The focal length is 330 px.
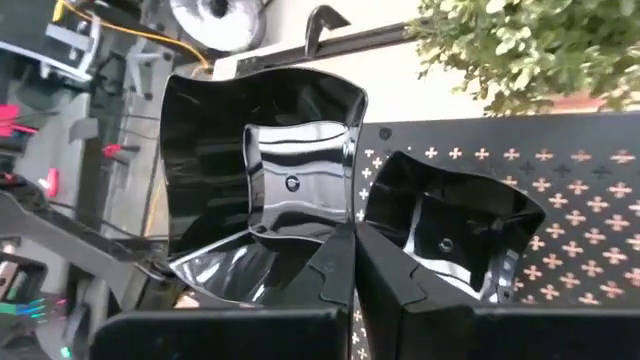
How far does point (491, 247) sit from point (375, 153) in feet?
0.343

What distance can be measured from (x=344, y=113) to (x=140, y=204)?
9.739ft

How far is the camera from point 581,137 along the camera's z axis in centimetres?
16.7

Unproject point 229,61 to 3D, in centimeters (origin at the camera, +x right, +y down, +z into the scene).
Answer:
(-18.6, -23.0, 62.3)

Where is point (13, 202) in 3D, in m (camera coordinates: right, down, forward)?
(-0.448, 0.031, 0.461)

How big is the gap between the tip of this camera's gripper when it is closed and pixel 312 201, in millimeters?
31

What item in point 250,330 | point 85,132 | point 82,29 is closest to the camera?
point 250,330

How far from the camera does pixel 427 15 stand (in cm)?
22.4

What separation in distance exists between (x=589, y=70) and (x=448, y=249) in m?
0.123

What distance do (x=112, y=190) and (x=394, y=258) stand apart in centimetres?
363.6

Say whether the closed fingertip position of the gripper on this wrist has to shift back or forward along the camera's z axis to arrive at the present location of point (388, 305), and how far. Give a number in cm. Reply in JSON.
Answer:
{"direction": "back", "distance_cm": 4.3}

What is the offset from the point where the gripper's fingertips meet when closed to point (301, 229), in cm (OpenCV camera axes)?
(-2.1, 0.2, 2.7)

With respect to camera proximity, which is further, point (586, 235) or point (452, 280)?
point (452, 280)

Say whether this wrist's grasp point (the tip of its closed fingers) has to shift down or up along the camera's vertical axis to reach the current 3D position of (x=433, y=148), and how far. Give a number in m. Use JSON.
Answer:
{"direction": "up", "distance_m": 0.040}

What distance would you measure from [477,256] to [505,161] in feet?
0.189

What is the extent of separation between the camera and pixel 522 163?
18.2 cm

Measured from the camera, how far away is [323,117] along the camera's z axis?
131 mm

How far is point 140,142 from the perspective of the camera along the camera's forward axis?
282.7cm

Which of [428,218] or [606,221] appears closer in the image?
[606,221]

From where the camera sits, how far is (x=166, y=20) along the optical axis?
2.537 metres

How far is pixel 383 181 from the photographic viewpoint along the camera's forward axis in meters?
0.204

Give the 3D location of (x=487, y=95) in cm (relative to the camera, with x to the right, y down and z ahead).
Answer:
(11.4, -6.0, 22.8)

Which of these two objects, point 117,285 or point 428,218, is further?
point 117,285

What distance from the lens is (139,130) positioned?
2.875 metres

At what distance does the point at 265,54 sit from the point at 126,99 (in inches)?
123.74

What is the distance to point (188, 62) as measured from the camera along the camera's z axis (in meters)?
2.357

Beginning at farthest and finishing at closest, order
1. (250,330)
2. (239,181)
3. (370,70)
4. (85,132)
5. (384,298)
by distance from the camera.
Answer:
(85,132), (370,70), (239,181), (384,298), (250,330)
